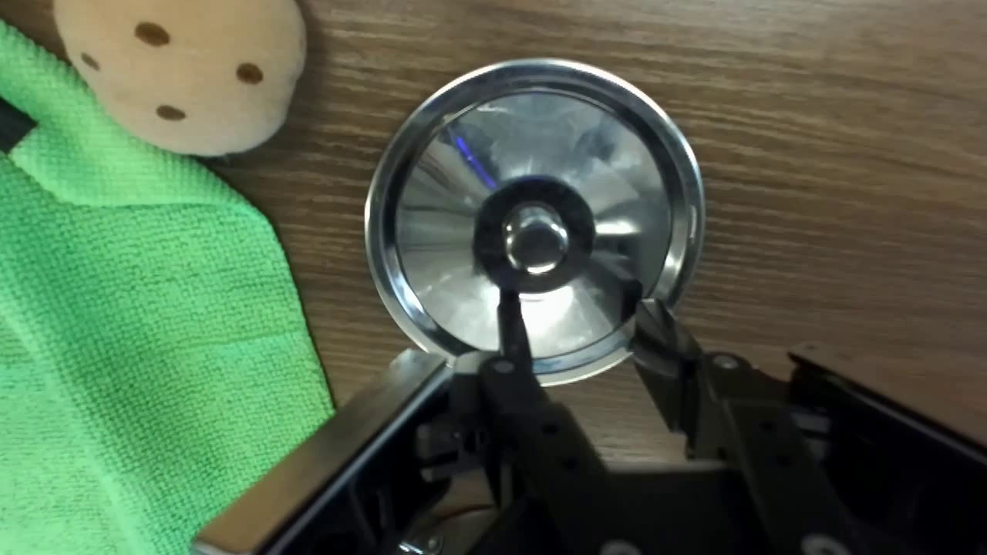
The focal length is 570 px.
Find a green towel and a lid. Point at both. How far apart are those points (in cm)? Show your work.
Green towel: at (163, 382), depth: about 17.8 cm
Lid: at (536, 197), depth: about 16.4 cm
Gap in the image plane: about 12.9 cm
Depth gap = 17.8 - 16.4 = 1.4 cm
Total distance = sqrt(gap in the image plane^2 + depth gap^2) = sqrt(12.9^2 + 1.4^2) = 13.0 cm
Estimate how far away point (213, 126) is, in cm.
13.7
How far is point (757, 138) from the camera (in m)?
0.161
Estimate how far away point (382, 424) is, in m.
0.105
